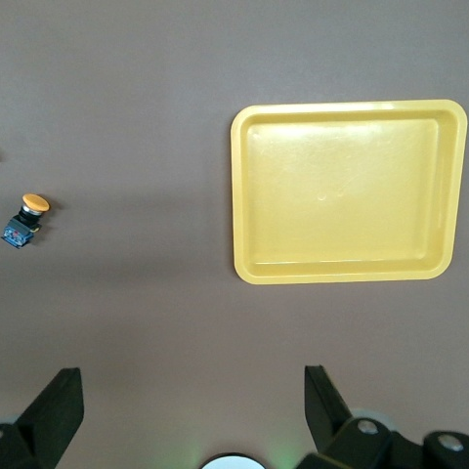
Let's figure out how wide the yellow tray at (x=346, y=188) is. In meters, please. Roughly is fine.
0.33
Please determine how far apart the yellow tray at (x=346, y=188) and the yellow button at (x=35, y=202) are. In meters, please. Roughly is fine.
0.47
